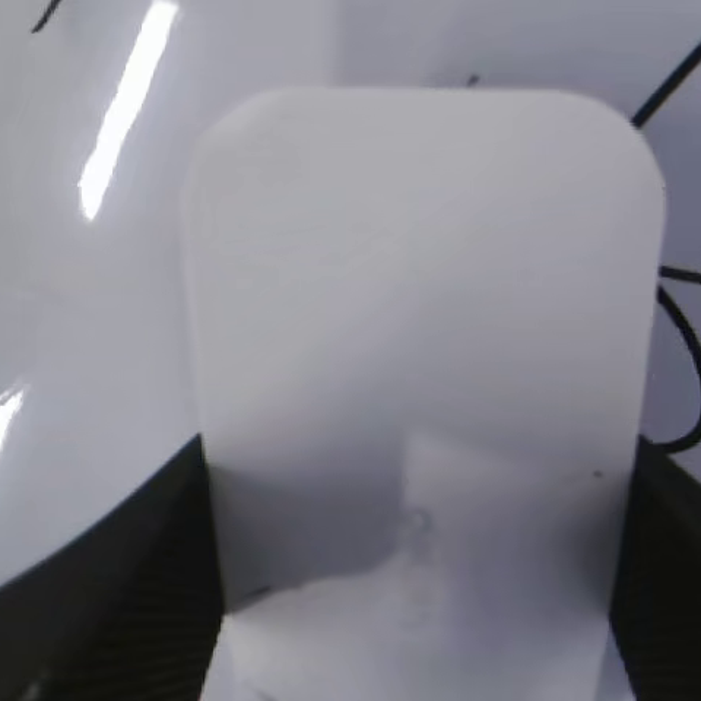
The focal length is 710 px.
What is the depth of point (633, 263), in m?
0.092
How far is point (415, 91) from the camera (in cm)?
8.6
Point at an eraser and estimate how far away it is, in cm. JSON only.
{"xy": [419, 292], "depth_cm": 9.3}
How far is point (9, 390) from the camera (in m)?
0.175
